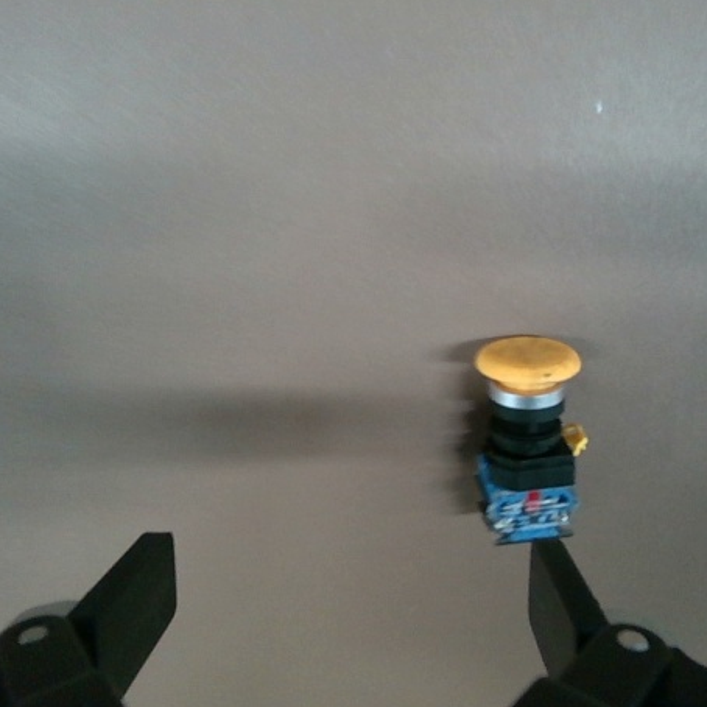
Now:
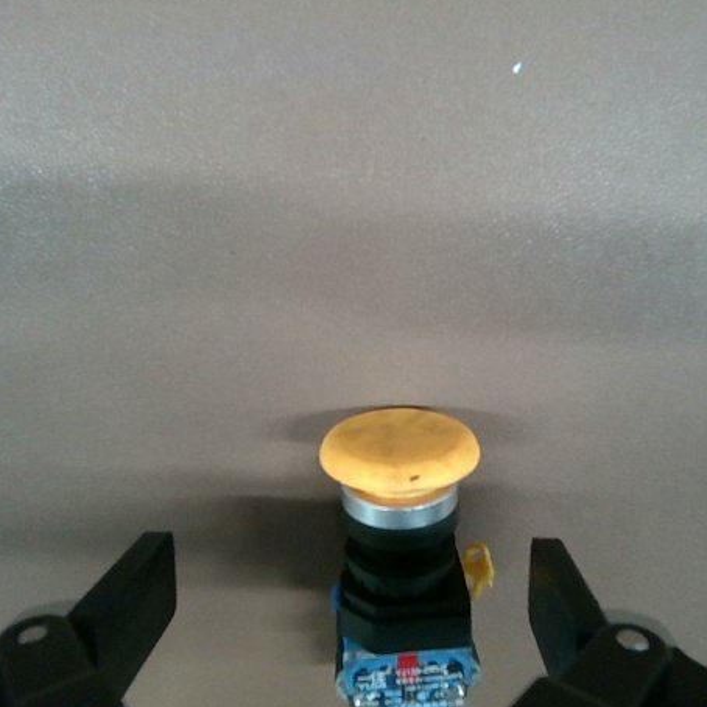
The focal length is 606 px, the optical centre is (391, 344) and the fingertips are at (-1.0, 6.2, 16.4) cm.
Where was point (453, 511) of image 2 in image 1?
[563, 400]
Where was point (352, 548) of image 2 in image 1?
[494, 426]
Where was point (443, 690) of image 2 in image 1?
[554, 515]
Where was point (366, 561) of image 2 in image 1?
[505, 432]
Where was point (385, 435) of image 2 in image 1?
[518, 352]
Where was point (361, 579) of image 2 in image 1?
[501, 443]
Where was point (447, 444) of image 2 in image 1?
[562, 356]
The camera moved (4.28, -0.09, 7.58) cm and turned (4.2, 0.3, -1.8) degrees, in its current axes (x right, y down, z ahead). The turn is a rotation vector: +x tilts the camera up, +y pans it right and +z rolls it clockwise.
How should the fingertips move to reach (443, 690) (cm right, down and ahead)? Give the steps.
In image 1: (554, 515)
Lens distortion: small
With the camera's turn undone = (554, 515) rotated by (-4.2, -0.3, 1.8) degrees = (548, 569)
Disparity in y = 569 − 690 = -121 px
Pixels from centre = 569 − 344 = 225 px
Depth = (focal length × move down − pixels from centre × move ahead) ÷ disparity = (606 × (-0.09) − 225 × 7.58) ÷ (-121) = (-54.54 − 1705.5) ÷ (-121) = -1760.04 ÷ (-121) = 14.5 cm
Right of the camera = (x − centre x) × depth ÷ focal length = (443 − 391) × 14.5 ÷ 606 = 1.2 cm
Down from the camera = (y − centre y) × depth ÷ focal length = (690 − 344) × 14.5 ÷ 606 = 8.3 cm
From the fingertips = (right, down, depth) − fingertips = (1.2, 8.3, 14.5) − (-1.0, 6.2, 16.4) = (2.2, 2.1, -1.9) cm
Between the fingers? no
